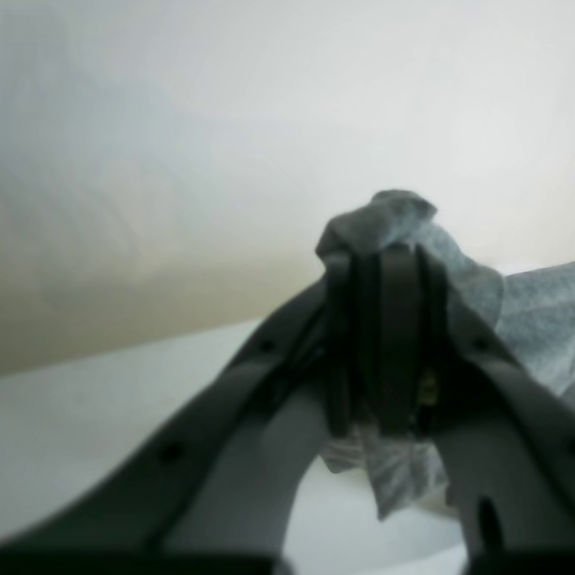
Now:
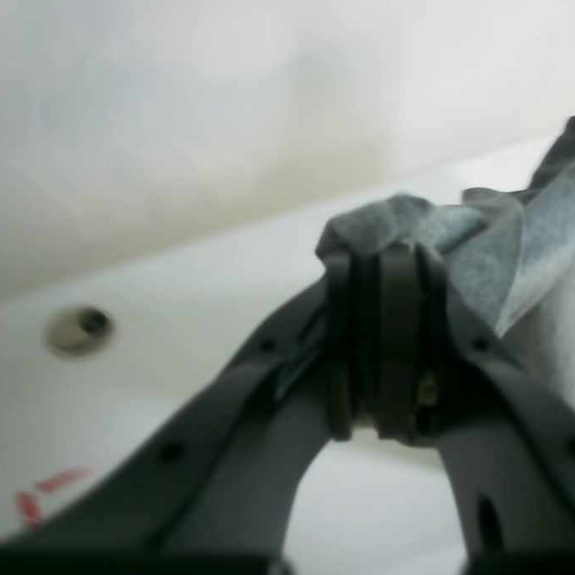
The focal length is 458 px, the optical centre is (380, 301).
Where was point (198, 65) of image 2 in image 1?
[106, 183]
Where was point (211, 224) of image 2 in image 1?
[93, 343]
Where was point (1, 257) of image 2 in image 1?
out of view
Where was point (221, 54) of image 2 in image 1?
[136, 175]
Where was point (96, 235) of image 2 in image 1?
out of view
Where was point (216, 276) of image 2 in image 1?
[87, 408]
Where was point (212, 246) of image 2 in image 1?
[89, 367]
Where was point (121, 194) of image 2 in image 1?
out of view
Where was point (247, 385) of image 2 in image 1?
on the gripper
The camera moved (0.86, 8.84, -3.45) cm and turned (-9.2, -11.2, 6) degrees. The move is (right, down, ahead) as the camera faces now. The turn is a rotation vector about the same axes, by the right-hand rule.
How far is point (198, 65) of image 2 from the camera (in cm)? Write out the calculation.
Same point in image 1: (106, 183)
Lens distortion: small
Corrected for the turn = (106, 183) rotated by (9.2, 11.2, -6) degrees = (193, 140)
Disparity in y = 140 - 65 = 75 px
Pixels from centre = 140 - 301 = -161 px
Depth = (focal length * move down - pixels from centre * move ahead) / disparity = (458 * 8.84 - (-161) * (-3.45)) / 75 = (4048.72 - 555.45) / 75 = 3493.27 / 75 = 46.6 cm
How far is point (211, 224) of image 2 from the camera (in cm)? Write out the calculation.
Same point in image 1: (93, 343)
Lens distortion: small
Corrected for the turn = (93, 343) rotated by (9.2, 11.2, -6) degrees = (208, 291)
Disparity in y = 291 - 224 = 67 px
Pixels from centre = 291 - 301 = -10 px
Depth = (focal length * move down - pixels from centre * move ahead) / disparity = (458 * 8.84 - (-10) * (-3.45)) / 67 = (4048.72 - 34.5) / 67 = 4014.22 / 67 = 59.9 cm
